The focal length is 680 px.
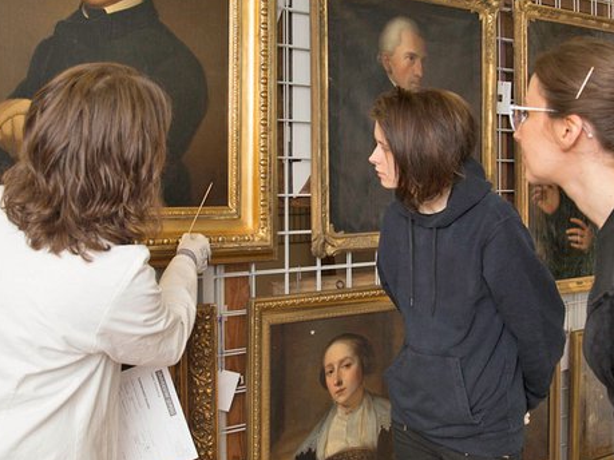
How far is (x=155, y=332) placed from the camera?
54.7 inches

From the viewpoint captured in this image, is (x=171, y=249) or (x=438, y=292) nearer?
(x=438, y=292)

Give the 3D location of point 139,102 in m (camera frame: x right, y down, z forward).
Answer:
(-0.33, -0.25, 1.36)

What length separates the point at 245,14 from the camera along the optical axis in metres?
2.11

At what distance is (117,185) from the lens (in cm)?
133

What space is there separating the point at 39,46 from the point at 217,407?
119 cm

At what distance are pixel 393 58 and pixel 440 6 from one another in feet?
1.02

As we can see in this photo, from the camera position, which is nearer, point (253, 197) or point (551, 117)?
point (551, 117)

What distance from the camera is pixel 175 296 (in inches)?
62.6

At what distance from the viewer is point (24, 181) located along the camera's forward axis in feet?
4.34

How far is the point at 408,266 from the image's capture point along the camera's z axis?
5.64ft

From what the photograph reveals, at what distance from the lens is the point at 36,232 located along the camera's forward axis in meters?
1.28

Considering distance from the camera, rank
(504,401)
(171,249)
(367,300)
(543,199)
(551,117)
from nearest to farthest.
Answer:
(551,117), (504,401), (171,249), (367,300), (543,199)

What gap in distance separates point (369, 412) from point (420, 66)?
1.28 metres

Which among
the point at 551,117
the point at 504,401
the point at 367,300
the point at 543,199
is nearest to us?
the point at 551,117

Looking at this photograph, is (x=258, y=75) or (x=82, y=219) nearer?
(x=82, y=219)

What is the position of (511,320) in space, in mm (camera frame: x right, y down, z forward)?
(477, 211, 1579)

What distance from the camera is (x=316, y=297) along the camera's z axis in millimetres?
2336

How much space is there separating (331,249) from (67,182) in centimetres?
116

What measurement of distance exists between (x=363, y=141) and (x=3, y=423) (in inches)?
58.3

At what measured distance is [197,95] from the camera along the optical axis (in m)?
2.07

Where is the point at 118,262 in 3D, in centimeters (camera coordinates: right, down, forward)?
(-35, 6, 129)

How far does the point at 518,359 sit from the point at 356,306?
86 centimetres
